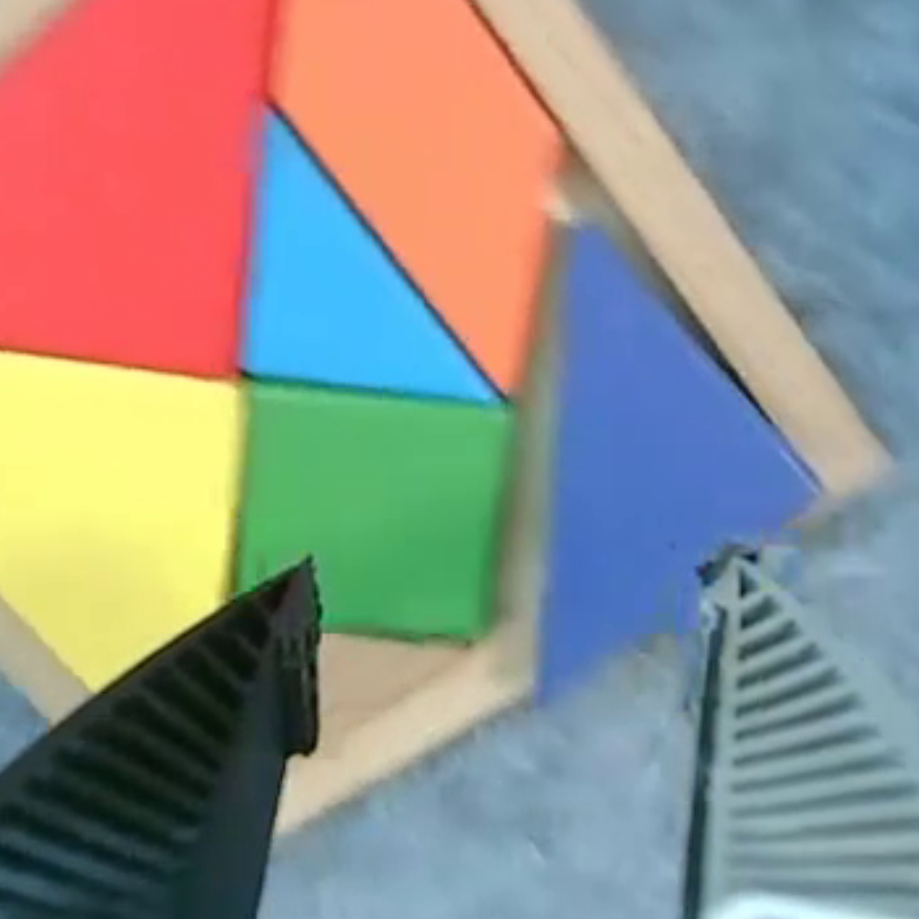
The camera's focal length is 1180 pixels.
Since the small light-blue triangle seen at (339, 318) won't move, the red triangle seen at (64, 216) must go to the right in the image to meet it.
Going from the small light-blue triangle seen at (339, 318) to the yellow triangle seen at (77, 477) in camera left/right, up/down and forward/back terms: 0.04 m to the left, 0.02 m down and 0.01 m forward.
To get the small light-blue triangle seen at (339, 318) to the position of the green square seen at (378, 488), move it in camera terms 0.00 m to the right, 0.02 m down and 0.01 m forward.
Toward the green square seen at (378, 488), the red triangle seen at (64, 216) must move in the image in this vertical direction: down.
